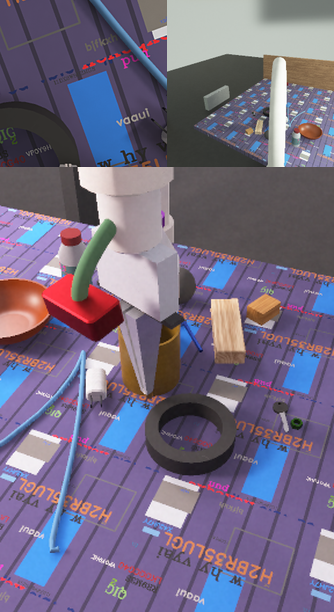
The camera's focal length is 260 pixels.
### Depth of the point at (133,116) from the viewer in mm? Roughly is fine.
Approximately 233 millimeters

### How far does the point at (100,73) sit from the point at (121,104) in mm? Roughly is fine.
Approximately 33 millimeters

### Tell me the distance from the camera to the point at (152,106). Measure in mm. Roughly is fine.
Approximately 233 millimeters

### Depth reading at the point at (102,141) in mm? Roughly is fine.
Approximately 234 millimeters

### What depth does the camera see the point at (162,114) at in mm? Roughly is fine.
Approximately 235 millimeters

### For this image, determine the depth of the point at (55,99). Measure in mm. Roughly is fine.
Approximately 225 millimeters

### how far is the point at (133,116) from the point at (102,141) in real life
Measure in mm. Roughly is fine.
Approximately 34 millimeters

### Estimate the camera's range to the point at (100,73). Measure in mm. Roughly is fine.
Approximately 225 millimeters

